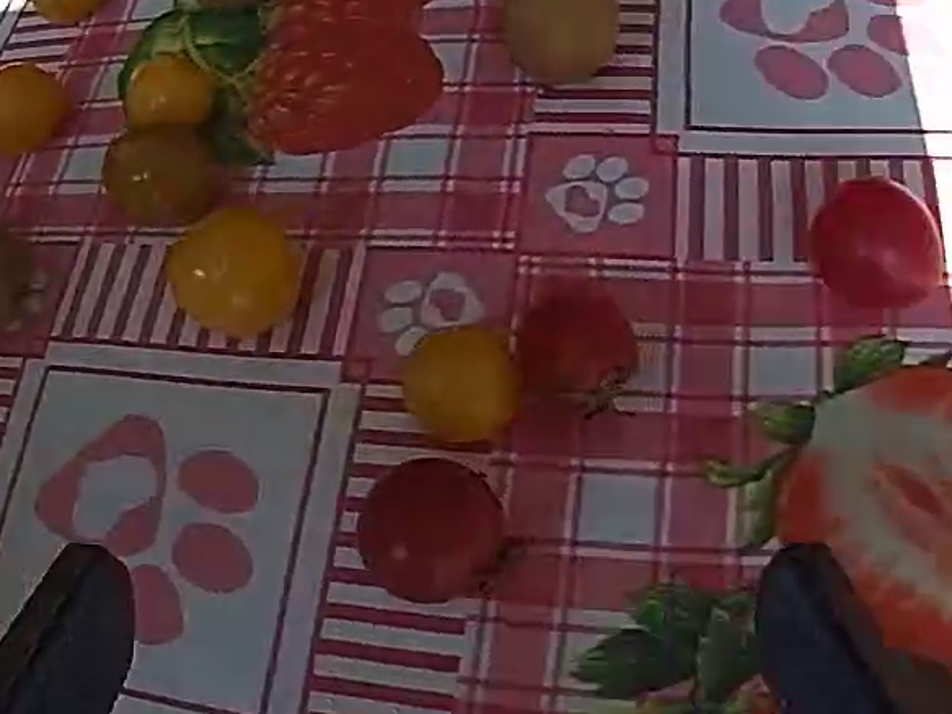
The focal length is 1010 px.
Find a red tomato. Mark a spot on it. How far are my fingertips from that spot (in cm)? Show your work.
Where the fingertips would meet: at (448, 577), depth ≈ 12.9 cm
Red tomato: at (431, 525), depth ≈ 14.8 cm
Forward = object depth − fingertip depth = 14.8 − 12.9 = 1.9 cm
Right of the fingertips ≈ -0.2 cm
Down from the fingertips ≈ -0.3 cm
Total distance = √(forward² + right² + down²) = √(1.9² + (-0.2)² + (-0.3)²) = 1.9 cm
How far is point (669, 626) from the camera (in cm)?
15.0
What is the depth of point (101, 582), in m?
0.10
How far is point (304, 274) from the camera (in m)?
0.19
